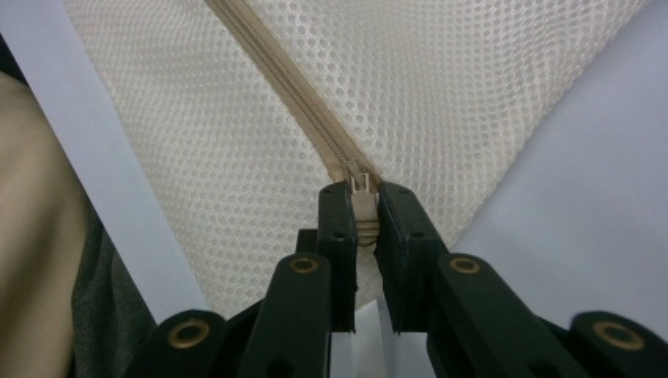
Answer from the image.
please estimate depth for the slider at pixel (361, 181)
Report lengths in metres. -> 0.101 m.
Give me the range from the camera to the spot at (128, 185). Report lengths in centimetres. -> 15.6 cm.
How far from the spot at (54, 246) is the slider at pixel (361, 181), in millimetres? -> 211 mm.
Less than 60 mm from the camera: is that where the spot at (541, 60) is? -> Nope.
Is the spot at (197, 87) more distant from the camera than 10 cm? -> Yep.
